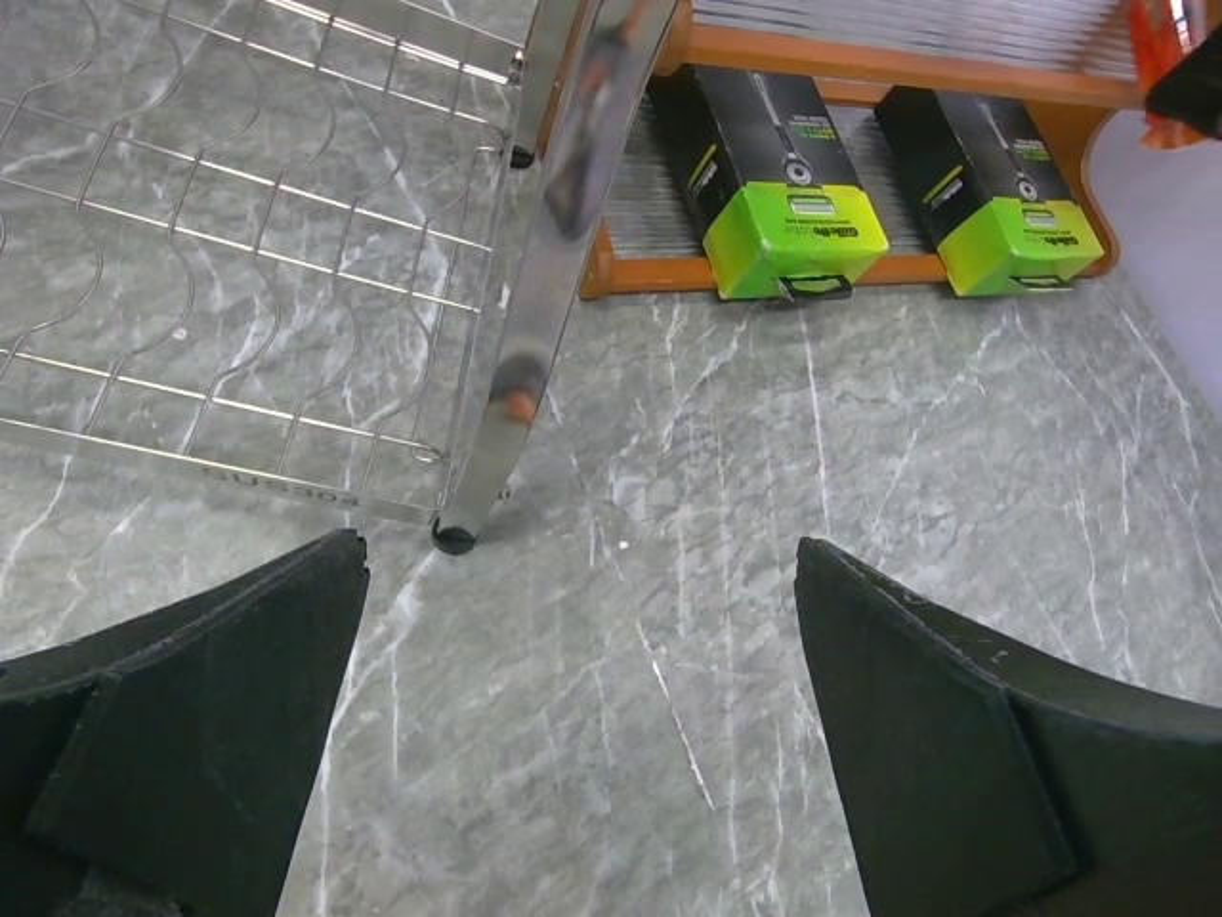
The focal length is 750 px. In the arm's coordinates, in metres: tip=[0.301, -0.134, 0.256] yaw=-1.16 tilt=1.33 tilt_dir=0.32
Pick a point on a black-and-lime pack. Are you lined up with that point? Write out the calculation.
Black-and-lime pack: pixel (778, 205)
Where the gripper would land if lowered vertically: (427, 699)
Gap right in the picture ~ 0.165 m
Gap up in the picture ~ 0.284 m
Picture right, in the arm's axes = (cos(yaw), sin(yaw)) = (cos(-1.16), sin(-1.16)) = (0.399, -0.917)
Picture up, in the arm's axes = (-sin(yaw), cos(yaw)) = (0.917, 0.399)
Move = gap right * picture right + gap up * picture up = 0.165 * (0.399, -0.917) + 0.284 * (0.917, 0.399) = (0.326, -0.038) m
New position = tip + move = (0.301, -0.134) + (0.326, -0.038) = (0.627, -0.172) m
Distance to move = sqrt(0.326**2 + (-0.038)**2) = 0.328 m
Lined up (within 0.02 m)? 0.328 >= 0.02, so no
